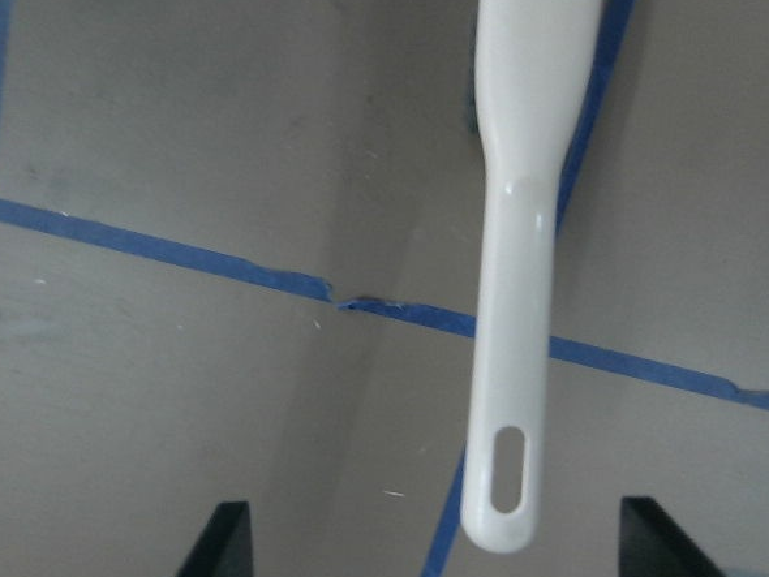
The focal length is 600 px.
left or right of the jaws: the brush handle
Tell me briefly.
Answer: right
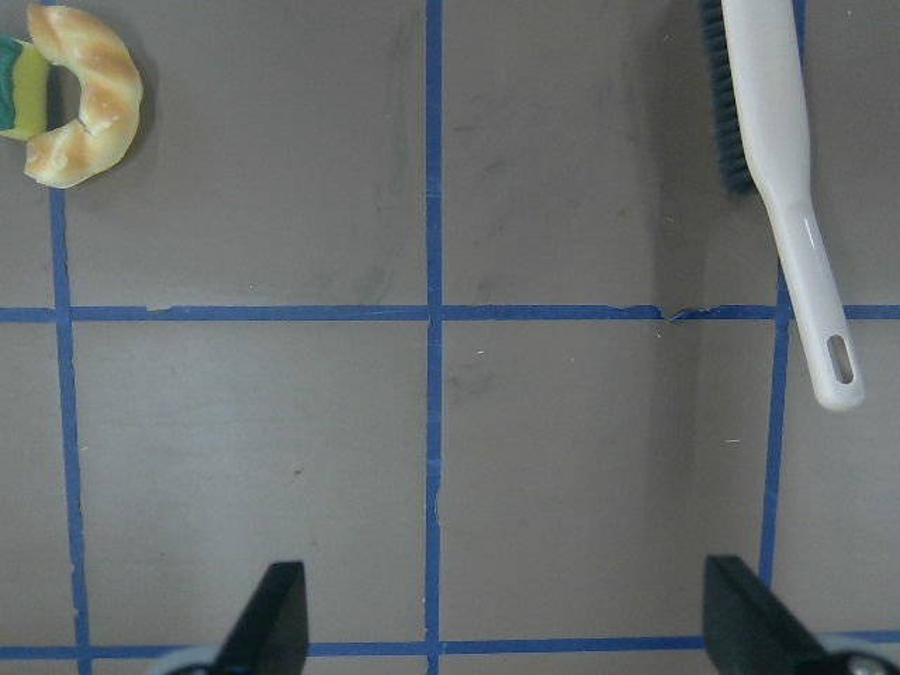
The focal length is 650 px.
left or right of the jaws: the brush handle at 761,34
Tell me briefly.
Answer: right
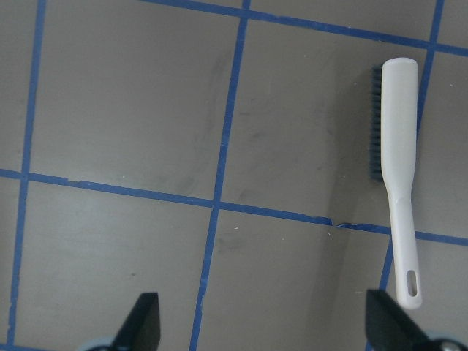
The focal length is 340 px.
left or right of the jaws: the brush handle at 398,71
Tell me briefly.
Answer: right
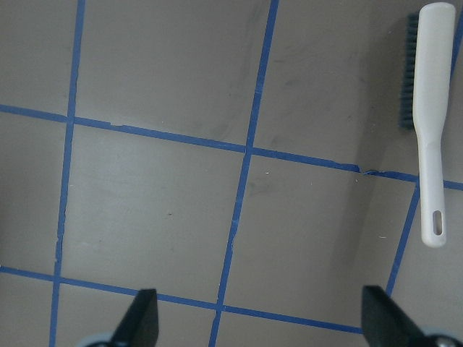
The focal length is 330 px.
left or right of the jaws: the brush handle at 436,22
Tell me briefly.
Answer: right
